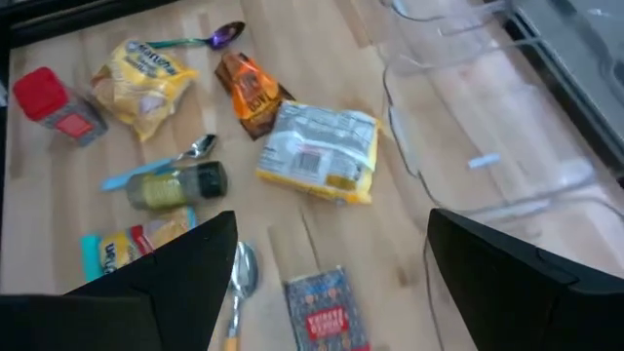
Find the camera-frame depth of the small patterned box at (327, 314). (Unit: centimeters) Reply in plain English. The distance from the camera to the small patterned box at (327, 314) is 29.5 cm.
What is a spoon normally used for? Eating or stirring food
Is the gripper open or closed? The gripper is open.
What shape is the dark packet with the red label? Rectangular
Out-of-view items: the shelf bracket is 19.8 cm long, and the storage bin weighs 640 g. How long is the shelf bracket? 19.8 cm
